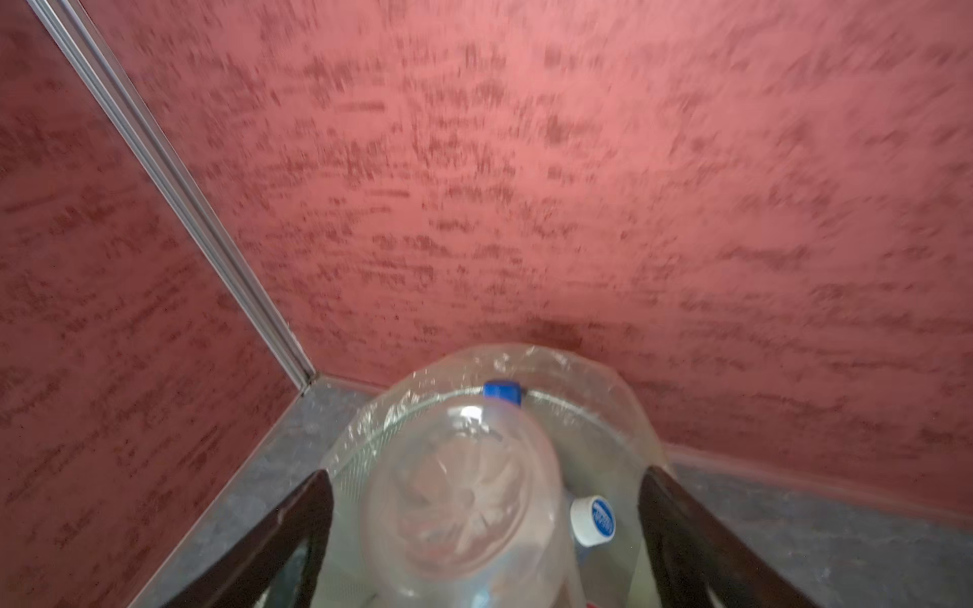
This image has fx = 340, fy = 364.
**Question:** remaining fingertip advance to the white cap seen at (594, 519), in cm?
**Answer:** Looks like 10.3 cm.

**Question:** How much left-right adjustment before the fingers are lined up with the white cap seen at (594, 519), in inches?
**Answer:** It's 3.6 in right.

